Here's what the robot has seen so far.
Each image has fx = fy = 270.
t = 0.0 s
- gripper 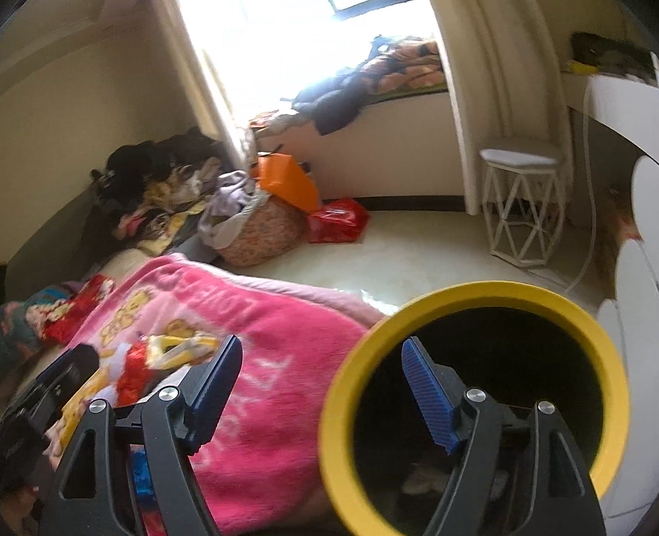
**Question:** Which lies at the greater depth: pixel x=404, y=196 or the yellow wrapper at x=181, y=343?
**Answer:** pixel x=404, y=196

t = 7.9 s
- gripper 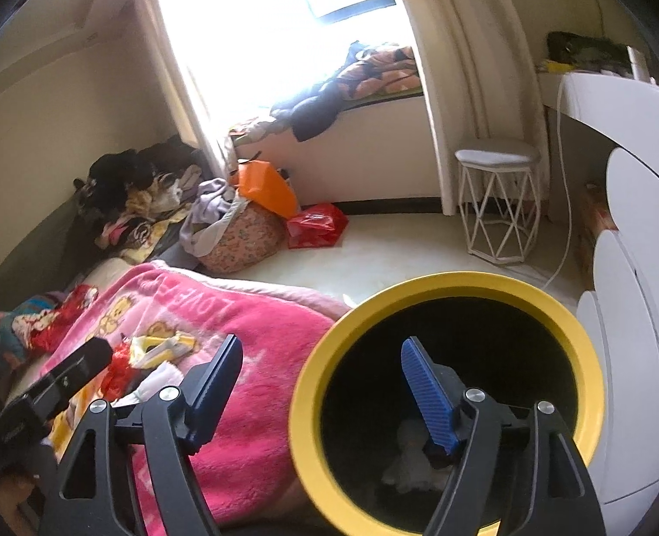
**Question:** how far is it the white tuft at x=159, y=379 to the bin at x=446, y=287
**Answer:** 0.35 metres

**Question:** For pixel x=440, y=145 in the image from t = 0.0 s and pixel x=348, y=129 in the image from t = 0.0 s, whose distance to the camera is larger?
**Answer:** pixel x=348, y=129 in the image from t = 0.0 s

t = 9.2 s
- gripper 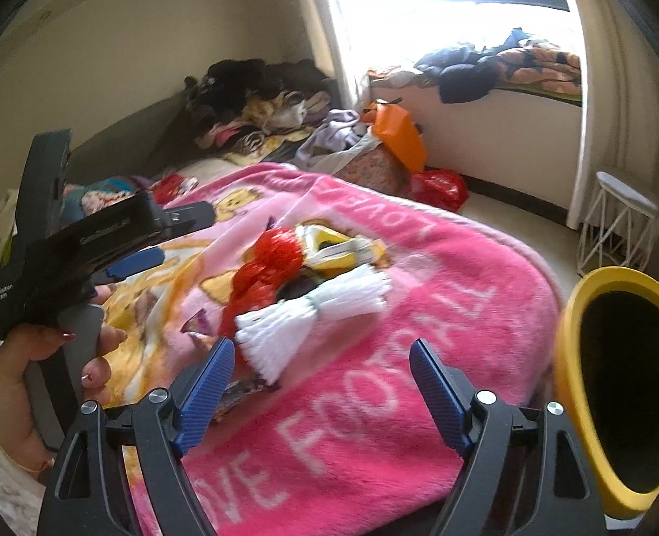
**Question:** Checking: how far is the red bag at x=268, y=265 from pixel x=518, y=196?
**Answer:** 1.49 metres

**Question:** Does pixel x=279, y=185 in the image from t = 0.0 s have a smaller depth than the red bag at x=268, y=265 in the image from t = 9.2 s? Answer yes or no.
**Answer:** no

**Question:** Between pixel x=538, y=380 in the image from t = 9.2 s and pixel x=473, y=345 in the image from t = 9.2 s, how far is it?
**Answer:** 0.10 metres

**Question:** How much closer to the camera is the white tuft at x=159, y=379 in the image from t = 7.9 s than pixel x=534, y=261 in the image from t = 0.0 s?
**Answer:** 0.56 metres

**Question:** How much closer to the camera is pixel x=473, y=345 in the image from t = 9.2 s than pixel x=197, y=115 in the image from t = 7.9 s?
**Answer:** 1.24 metres

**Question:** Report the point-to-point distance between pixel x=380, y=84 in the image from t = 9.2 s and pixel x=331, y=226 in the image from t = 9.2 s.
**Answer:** 1.62 metres

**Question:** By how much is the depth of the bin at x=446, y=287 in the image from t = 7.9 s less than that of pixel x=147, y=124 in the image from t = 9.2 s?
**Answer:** 1.22 metres

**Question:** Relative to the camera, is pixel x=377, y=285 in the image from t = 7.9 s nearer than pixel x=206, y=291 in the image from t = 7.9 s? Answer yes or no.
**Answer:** no

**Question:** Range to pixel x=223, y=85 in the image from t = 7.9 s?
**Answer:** 1.58 metres

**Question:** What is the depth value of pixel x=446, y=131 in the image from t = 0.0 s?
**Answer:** 1.07 metres

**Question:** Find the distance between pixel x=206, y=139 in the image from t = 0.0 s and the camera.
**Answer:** 1.65 metres

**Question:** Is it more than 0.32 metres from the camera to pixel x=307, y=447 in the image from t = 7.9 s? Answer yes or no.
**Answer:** no

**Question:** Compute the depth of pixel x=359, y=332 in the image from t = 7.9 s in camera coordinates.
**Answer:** 0.27 metres

